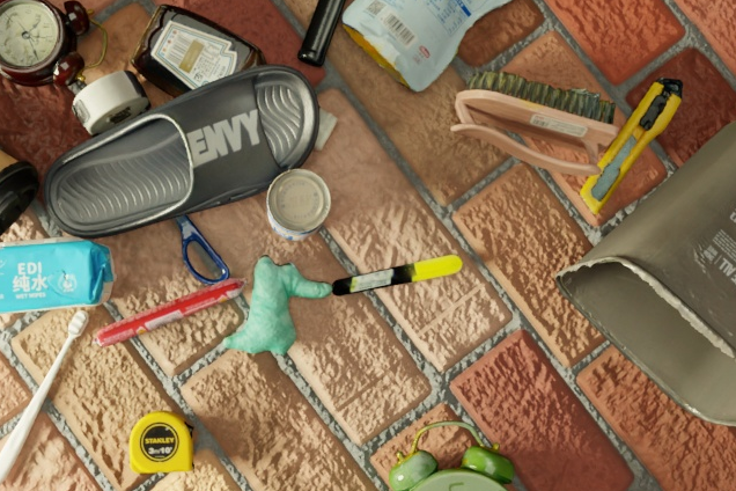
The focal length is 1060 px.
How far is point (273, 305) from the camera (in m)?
0.963
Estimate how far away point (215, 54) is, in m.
0.964
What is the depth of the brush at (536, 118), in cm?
97.6
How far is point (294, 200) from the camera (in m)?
0.906
